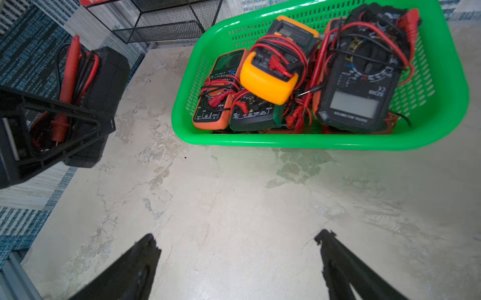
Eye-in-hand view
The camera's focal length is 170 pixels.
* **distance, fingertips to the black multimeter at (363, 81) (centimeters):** 20
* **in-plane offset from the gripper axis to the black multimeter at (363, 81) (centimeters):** right by 13, up by 7
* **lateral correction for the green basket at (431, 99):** right
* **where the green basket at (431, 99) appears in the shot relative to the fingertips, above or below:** above
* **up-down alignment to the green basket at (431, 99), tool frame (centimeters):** up by 5
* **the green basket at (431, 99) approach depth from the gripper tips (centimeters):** 13
